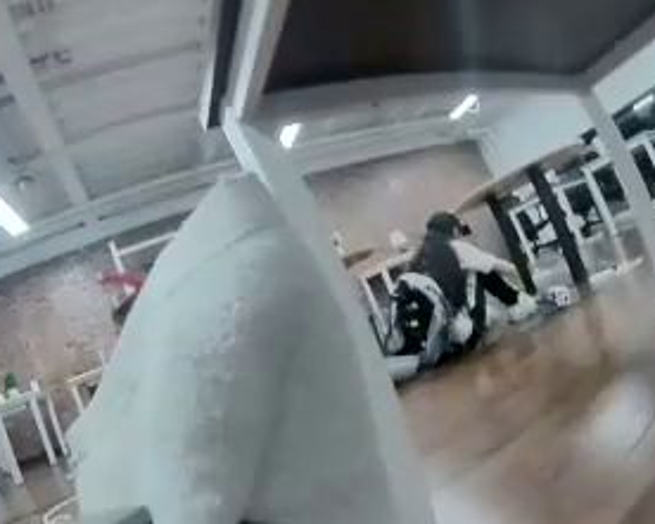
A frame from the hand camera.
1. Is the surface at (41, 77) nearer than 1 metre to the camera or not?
No
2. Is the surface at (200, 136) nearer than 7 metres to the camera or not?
Yes
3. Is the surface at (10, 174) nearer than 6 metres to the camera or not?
Yes
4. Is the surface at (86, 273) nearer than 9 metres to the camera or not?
Yes
